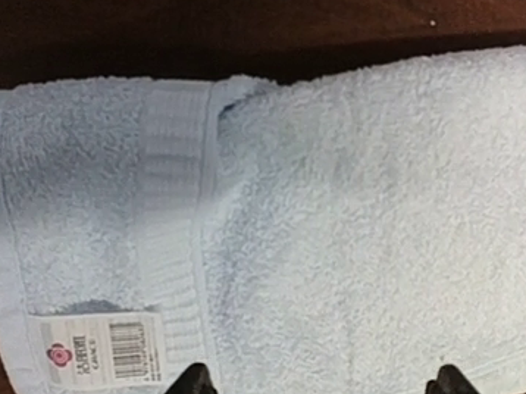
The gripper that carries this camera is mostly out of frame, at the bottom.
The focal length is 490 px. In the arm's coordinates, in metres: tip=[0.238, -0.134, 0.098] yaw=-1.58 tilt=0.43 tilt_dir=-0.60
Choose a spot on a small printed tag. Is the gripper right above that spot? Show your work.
Small printed tag: at (103, 350)
Going straight down, the gripper lands at: (264, 267)
Gap right in the image ≈ -0.061 m
Gap up in the image ≈ -0.031 m
Image right, in the arm's axes = (cos(yaw), sin(yaw)) = (cos(-1.58), sin(-1.58)) = (-0.009, -1.000)
Image up, in the arm's axes = (-sin(yaw), cos(yaw)) = (1.000, -0.009)
Move = gap right * image right + gap up * image up = -0.061 * (-0.009, -1.000) + (-0.031) * (1.000, -0.009) = (-0.030, 0.061) m
Target = tip + move = (0.238, -0.134) + (-0.030, 0.061) = (0.208, -0.073) m
Distance to move = sqrt((-0.030)^2 + 0.061^2) = 0.068 m
Lined up (within 0.02 m)? 0.068 >= 0.02, so no
